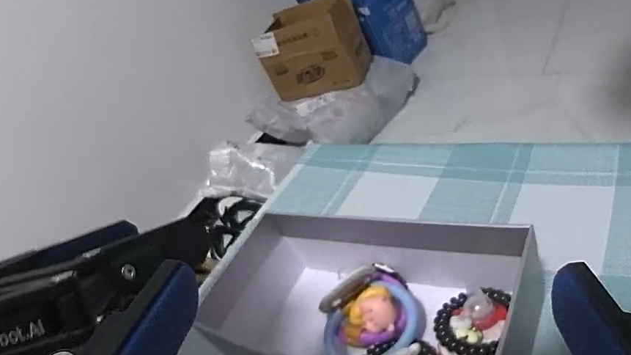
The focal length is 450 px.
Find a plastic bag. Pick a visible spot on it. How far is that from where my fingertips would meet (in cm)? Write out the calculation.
Where the fingertips would meet: pixel (381, 261), depth ~ 12.9 cm
Plastic bag: pixel (350, 116), depth ~ 116.4 cm
Forward = object depth - fingertip depth = 116.4 - 12.9 = 103.5 cm
Right of the fingertips ~ -7.0 cm
Down from the fingertips ~ -9.0 cm
Straight-line distance = sqrt(forward**2 + right**2 + down**2) = sqrt(103.5**2 + (-7.0)**2 + (-9.0)**2) = 104.1 cm
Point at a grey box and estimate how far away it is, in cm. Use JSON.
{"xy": [261, 315], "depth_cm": 28.9}
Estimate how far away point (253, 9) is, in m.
1.289
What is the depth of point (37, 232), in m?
0.796
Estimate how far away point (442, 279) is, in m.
0.257
